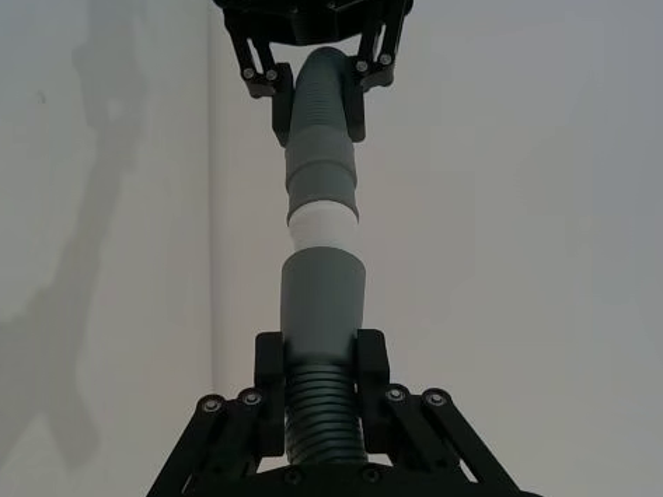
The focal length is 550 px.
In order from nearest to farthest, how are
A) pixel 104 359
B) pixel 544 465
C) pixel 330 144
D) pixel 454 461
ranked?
pixel 454 461
pixel 330 144
pixel 104 359
pixel 544 465

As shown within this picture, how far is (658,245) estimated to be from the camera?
0.459 metres

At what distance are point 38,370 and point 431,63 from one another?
0.420 meters

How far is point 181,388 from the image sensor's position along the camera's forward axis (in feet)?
1.153

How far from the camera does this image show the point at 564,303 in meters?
0.459

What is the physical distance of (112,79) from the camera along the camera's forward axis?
1.146 ft

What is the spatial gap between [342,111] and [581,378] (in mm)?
330

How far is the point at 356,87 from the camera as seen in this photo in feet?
0.753

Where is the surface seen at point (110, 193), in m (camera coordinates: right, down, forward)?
(-0.133, -0.033, 0.325)

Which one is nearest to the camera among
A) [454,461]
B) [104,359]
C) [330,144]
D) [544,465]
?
[454,461]

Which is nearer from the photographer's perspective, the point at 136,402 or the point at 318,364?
the point at 318,364

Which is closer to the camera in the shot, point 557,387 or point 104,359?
point 104,359

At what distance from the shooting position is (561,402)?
0.439 meters

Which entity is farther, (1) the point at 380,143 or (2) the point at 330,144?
(1) the point at 380,143

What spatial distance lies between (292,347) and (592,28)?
0.468 m

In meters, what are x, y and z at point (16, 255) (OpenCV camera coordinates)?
(-0.152, 0.003, 0.256)

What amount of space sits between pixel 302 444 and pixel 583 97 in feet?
1.475

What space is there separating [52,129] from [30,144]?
2.0 centimetres

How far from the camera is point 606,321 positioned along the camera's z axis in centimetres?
45.1

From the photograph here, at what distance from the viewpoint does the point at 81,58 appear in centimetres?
32.6

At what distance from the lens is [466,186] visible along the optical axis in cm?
50.0

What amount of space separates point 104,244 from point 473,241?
307mm

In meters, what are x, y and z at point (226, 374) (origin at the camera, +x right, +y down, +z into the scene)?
(-0.079, 0.095, 0.405)
